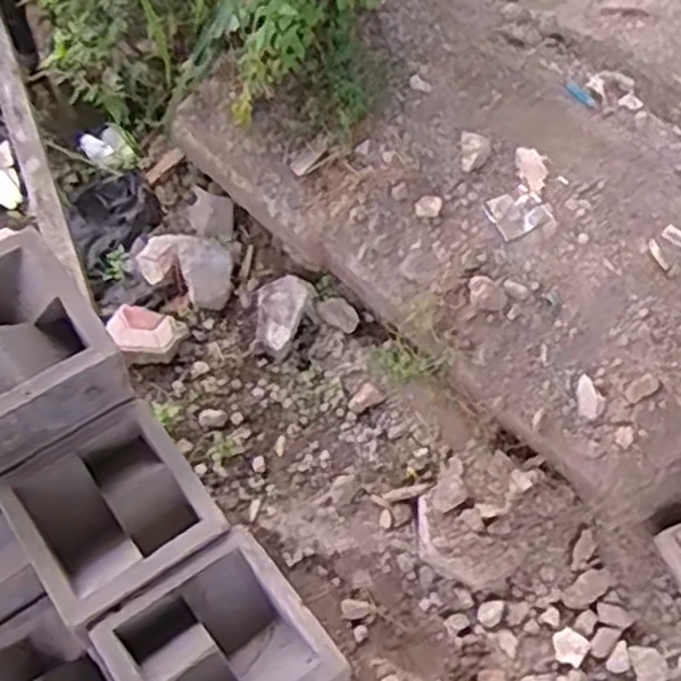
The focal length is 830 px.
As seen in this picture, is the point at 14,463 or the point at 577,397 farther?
the point at 577,397

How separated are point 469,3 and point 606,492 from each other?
1.076 m

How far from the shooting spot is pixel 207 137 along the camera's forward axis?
164.5 cm

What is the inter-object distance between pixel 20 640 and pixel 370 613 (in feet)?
2.073

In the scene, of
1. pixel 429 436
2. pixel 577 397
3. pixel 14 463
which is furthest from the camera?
pixel 429 436

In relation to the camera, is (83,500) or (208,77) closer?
(83,500)

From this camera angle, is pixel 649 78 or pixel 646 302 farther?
pixel 649 78

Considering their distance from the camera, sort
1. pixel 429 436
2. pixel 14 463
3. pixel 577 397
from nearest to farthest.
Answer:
1. pixel 14 463
2. pixel 577 397
3. pixel 429 436

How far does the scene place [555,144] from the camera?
1624 mm

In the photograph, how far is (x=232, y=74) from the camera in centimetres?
155.8

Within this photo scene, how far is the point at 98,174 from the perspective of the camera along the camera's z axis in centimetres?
183.3

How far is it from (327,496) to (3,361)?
0.851 m

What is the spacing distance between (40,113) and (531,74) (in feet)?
3.382

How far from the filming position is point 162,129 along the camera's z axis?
1785mm

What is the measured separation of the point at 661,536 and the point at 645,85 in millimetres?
935

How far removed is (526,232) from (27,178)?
105.2 cm

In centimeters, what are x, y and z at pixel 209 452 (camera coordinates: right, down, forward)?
(-25.9, 22.2, 163.1)

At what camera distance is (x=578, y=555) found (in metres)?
1.557

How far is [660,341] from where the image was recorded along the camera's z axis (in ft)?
4.903

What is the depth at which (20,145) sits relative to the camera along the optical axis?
1.764 metres

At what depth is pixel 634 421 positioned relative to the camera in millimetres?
1470

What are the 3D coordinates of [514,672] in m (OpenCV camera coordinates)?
(0.312, 0.596, 1.467)

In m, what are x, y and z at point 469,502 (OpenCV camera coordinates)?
(0.242, 0.302, 1.538)
